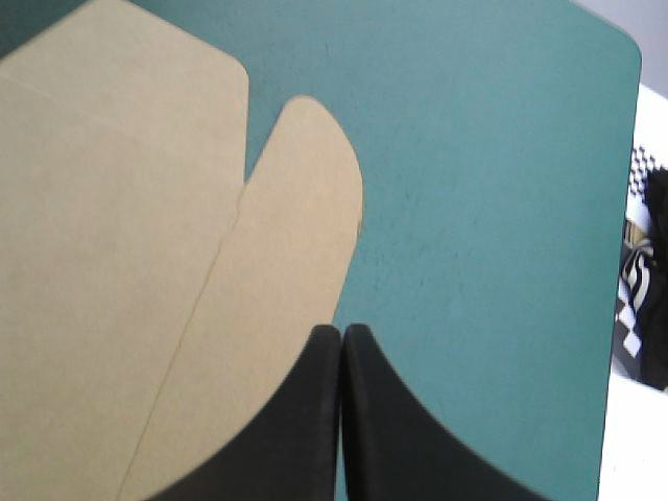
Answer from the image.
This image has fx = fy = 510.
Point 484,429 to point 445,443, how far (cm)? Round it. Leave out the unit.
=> 38
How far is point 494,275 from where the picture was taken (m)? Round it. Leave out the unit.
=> 0.46
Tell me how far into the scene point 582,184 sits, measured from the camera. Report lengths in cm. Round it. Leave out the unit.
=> 53
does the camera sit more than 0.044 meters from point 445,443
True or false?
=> True.
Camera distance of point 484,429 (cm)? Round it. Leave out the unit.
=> 42
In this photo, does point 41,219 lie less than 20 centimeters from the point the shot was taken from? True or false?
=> False.
